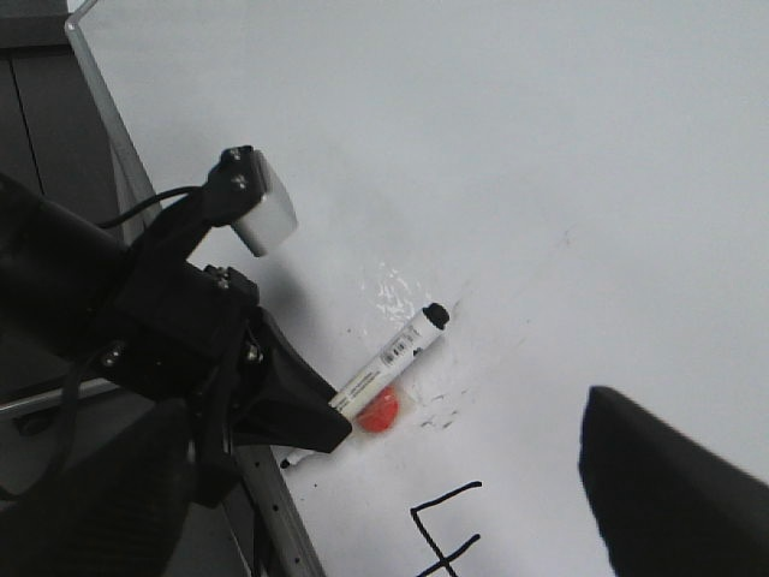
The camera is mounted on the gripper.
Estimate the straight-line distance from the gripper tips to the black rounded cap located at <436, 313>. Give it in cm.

21.4 cm

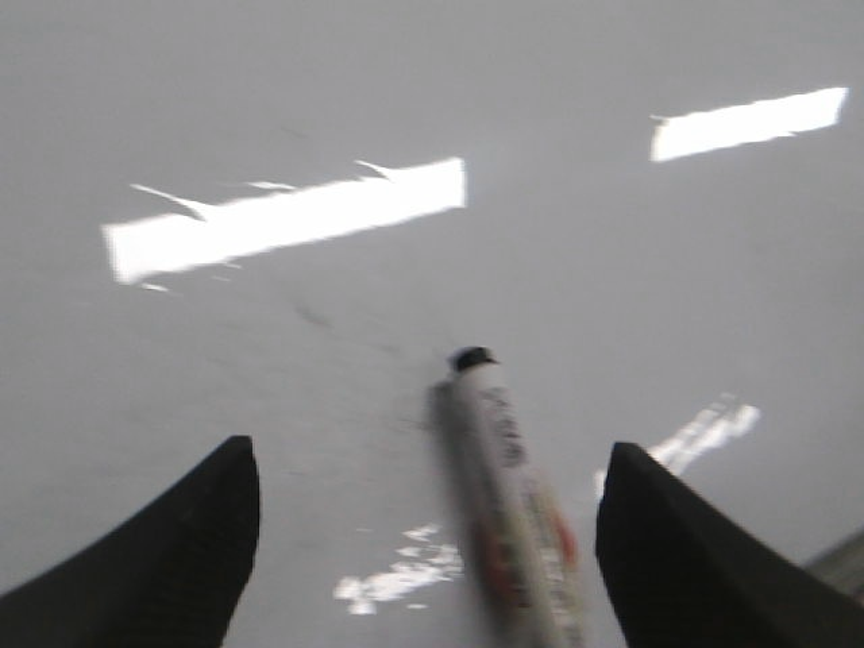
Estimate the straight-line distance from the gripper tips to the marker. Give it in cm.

11.1 cm

